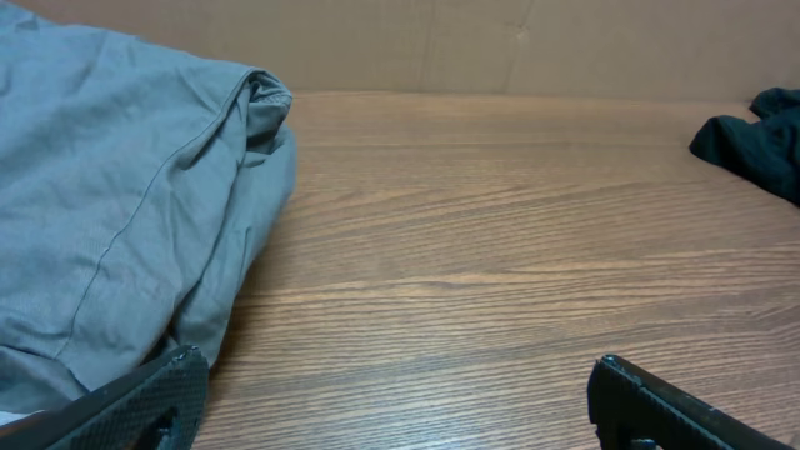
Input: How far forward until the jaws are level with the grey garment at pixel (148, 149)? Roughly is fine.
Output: Roughly 13 centimetres.
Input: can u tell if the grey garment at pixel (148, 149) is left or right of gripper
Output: Left.
